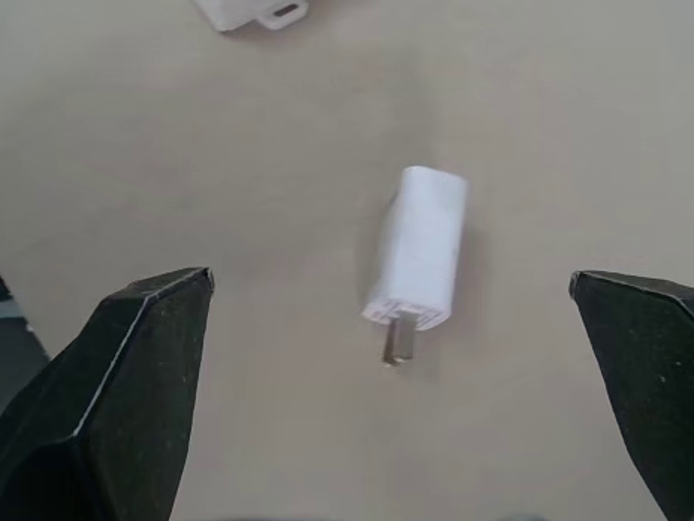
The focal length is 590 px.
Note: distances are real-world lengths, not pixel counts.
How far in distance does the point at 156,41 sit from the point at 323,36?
0.07 metres

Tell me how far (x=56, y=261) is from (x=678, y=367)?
18.2cm

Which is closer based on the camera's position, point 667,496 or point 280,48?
point 667,496

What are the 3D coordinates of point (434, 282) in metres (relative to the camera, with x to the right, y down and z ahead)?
(0.026, 0.006, 0.178)

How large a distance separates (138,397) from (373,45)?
0.656 ft

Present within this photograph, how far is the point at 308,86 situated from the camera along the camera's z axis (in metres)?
0.23

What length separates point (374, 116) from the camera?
228 millimetres

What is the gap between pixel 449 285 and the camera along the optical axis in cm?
18.0

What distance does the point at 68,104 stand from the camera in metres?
0.21

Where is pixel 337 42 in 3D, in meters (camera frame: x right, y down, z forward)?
(-0.004, -0.088, 0.234)

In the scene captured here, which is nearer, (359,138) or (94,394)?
(94,394)

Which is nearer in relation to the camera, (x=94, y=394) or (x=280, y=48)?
(x=94, y=394)

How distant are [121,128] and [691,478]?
0.20 m

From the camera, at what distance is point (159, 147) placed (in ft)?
0.69

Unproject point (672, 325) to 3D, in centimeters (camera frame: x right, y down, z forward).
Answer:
(4.1, 0.8, 7.5)

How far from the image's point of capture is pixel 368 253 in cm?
21.1

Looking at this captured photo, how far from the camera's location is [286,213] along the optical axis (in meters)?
0.21

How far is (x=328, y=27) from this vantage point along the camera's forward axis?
0.23 m

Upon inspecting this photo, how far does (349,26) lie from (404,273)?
117 millimetres

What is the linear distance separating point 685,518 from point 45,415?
75mm

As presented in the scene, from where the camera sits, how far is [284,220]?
0.688 ft
